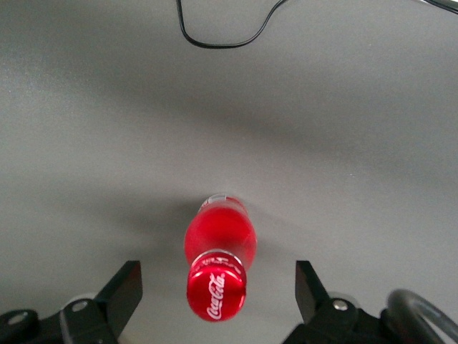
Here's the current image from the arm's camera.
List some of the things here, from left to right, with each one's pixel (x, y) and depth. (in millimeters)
black cable: [200, 44]; 303 mm
red Coca-Cola bottle: [220, 241]; 164 mm

